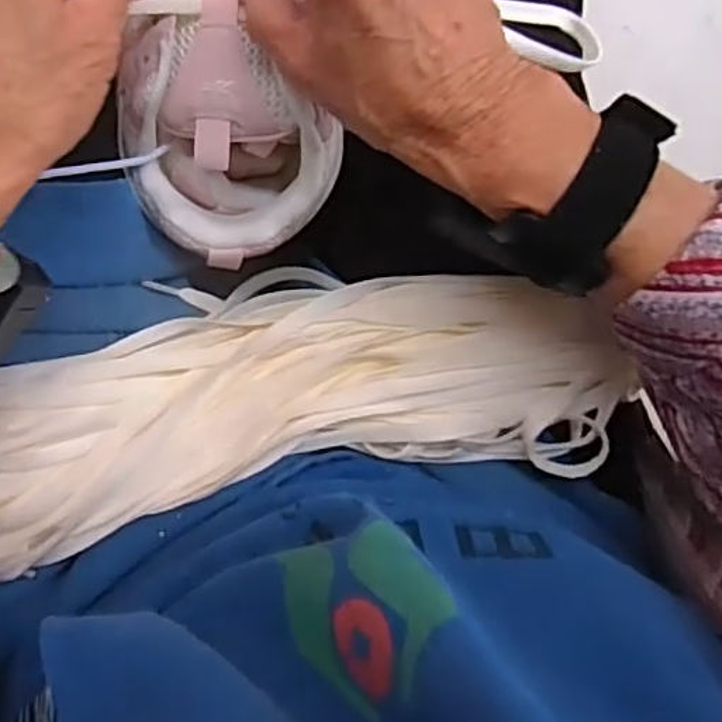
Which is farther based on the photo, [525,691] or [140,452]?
[140,452]

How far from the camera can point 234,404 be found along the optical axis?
35.5 centimetres

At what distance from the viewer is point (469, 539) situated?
1.006ft

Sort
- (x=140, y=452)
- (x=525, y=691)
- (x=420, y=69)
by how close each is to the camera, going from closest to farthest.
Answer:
1. (x=525, y=691)
2. (x=420, y=69)
3. (x=140, y=452)

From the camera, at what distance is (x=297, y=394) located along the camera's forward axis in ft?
1.167

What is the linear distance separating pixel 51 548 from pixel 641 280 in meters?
0.250

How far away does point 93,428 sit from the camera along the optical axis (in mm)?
349

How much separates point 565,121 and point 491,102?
0.026m

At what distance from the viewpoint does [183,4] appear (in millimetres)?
312

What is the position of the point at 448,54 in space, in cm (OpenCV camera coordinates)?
(3.0, -10.4, 27.0)

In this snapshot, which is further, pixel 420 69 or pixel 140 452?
pixel 140 452

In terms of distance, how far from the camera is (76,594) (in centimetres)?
34.8

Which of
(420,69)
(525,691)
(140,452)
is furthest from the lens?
(140,452)

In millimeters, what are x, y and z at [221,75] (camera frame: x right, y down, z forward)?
(-58, -121, 325)

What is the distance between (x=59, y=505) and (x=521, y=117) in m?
0.240

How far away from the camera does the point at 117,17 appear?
251 mm

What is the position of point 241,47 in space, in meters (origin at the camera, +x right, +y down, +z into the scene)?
(-0.049, -0.132, 0.324)

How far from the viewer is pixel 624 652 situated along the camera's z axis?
0.263 metres

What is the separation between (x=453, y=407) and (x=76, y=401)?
0.161m

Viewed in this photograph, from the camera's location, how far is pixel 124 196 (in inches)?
13.59

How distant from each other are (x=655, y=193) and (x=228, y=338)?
0.180 m
